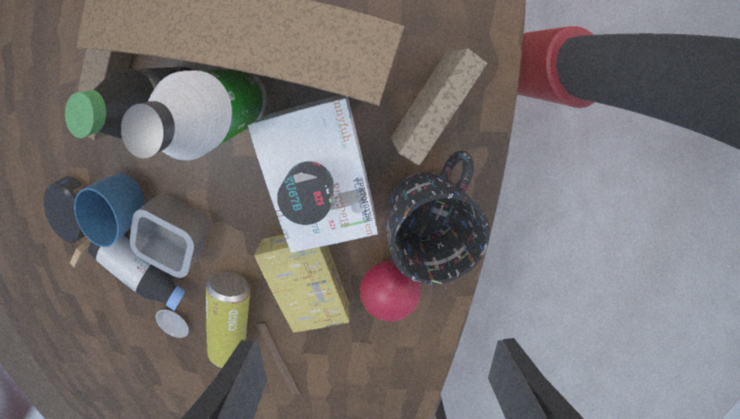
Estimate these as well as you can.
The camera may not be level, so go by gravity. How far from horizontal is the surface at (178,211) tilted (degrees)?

90

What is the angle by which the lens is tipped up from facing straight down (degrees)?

24

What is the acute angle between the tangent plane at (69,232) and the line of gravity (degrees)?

90

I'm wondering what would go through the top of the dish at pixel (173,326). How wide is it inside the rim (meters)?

0.050

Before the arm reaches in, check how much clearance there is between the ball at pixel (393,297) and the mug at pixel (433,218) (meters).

0.017

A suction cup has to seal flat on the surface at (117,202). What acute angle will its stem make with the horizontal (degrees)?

1

